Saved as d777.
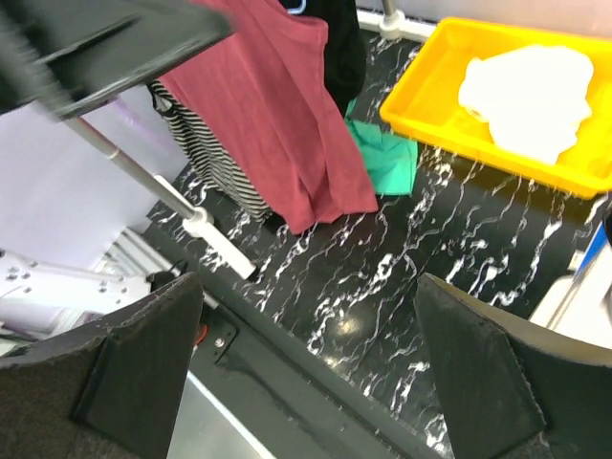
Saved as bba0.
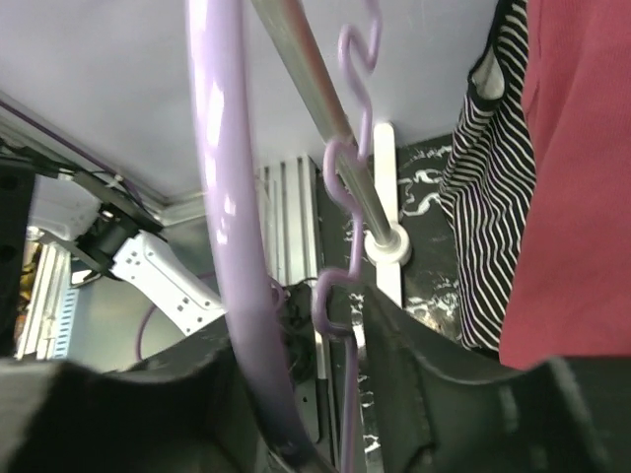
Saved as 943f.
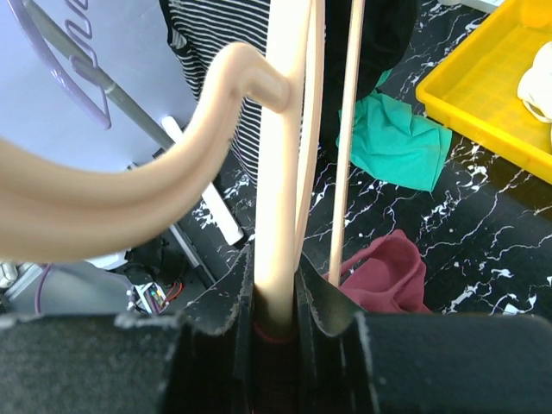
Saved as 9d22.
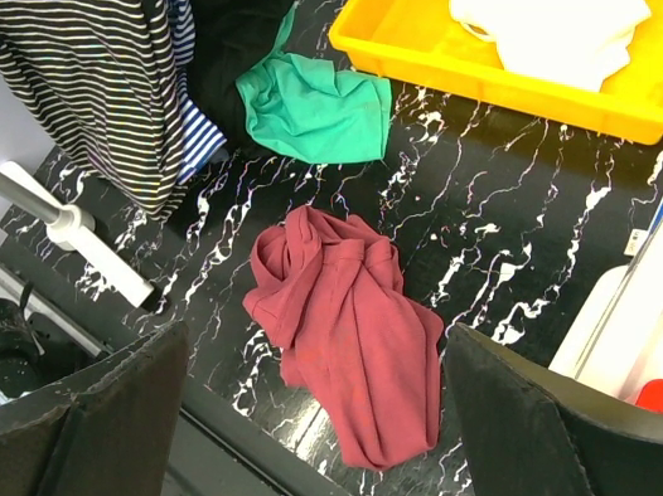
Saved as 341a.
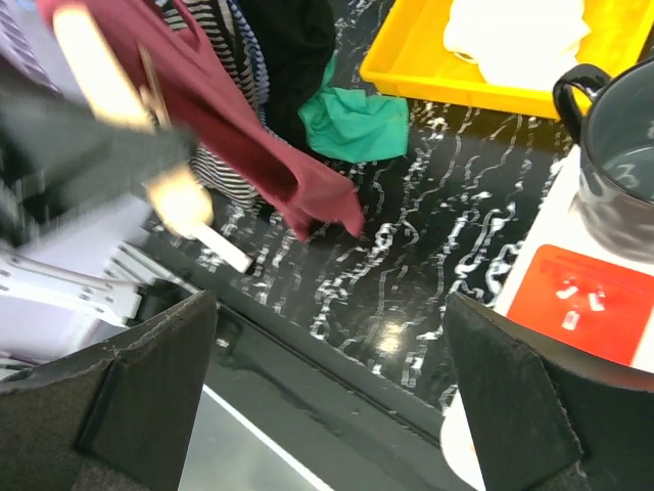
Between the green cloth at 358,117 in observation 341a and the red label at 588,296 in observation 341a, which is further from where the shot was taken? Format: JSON {"value": "green cloth"}
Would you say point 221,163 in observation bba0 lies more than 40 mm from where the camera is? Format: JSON {"value": true}
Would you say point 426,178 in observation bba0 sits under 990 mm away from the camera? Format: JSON {"value": true}
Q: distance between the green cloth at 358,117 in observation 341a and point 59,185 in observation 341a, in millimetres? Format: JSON {"value_mm": 553}
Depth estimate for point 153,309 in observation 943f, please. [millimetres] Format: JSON {"value_mm": 600}
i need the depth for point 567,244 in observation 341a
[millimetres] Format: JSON {"value_mm": 265}
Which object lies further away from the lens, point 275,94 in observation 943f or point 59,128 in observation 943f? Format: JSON {"value": "point 59,128 in observation 943f"}
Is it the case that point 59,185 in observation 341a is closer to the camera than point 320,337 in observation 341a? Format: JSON {"value": true}
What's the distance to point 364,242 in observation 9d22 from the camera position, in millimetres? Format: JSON {"value_mm": 491}
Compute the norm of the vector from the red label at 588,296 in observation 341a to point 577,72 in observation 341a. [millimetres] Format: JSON {"value_mm": 130}
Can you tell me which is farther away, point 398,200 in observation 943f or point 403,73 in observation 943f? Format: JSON {"value": "point 403,73 in observation 943f"}
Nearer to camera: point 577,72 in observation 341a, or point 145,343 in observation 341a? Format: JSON {"value": "point 145,343 in observation 341a"}
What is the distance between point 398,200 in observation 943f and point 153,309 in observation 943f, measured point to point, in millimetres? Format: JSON {"value_mm": 459}
